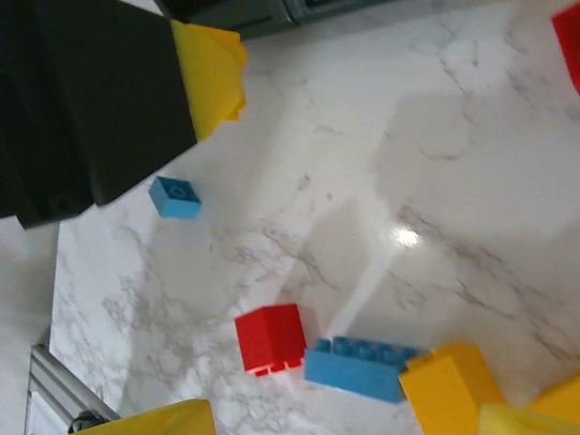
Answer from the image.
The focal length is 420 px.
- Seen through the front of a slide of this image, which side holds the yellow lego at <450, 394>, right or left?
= right
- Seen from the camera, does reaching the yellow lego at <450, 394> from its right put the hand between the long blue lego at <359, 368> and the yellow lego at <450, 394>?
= no
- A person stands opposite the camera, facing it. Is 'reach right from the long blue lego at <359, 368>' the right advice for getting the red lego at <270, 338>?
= yes
